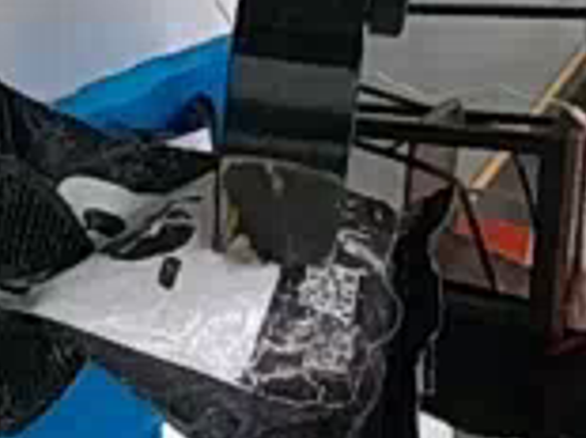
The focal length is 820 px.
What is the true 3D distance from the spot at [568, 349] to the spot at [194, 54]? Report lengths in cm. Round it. Around 106 cm
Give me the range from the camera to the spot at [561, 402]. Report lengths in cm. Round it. Around 138 cm
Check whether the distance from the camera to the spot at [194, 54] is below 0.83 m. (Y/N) Y
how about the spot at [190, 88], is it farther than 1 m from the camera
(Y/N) N
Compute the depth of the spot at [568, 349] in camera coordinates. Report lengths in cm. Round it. Around 139 cm
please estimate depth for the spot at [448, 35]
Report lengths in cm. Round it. Around 337 cm
